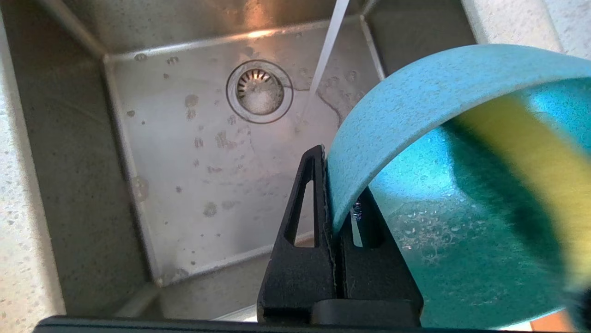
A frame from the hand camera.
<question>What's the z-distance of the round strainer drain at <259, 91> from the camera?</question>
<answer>51.6 cm</answer>
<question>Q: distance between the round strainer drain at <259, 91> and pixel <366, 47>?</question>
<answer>22.5 cm</answer>
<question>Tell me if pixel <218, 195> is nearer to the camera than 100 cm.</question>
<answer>yes</answer>
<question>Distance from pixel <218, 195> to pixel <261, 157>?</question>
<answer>9.4 cm</answer>
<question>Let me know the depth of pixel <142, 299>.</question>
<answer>38.4 cm</answer>
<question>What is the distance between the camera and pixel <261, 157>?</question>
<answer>50.2 cm</answer>
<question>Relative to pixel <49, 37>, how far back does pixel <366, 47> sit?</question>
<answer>23.6 cm</answer>
